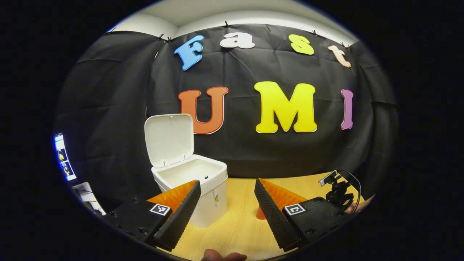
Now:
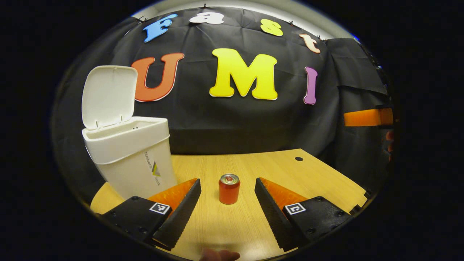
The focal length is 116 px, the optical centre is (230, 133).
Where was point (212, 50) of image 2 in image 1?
[254, 84]
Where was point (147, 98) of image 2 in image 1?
[200, 131]
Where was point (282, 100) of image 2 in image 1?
[321, 130]
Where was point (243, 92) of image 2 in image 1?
[286, 127]
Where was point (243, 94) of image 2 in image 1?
[285, 129]
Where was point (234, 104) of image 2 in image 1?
[278, 138]
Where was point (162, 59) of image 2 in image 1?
[207, 93]
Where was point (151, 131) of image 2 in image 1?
[217, 177]
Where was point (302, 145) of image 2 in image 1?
[338, 167]
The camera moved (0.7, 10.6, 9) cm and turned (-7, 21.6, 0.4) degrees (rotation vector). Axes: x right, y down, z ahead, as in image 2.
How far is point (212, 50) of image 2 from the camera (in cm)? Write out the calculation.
In image 1: (254, 84)
Lens distortion: too large to triangulate
Depth ≈ 43.1 cm
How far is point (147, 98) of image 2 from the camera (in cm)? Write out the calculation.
In image 1: (200, 131)
Lens distortion: too large to triangulate
Depth ≈ 42.4 cm
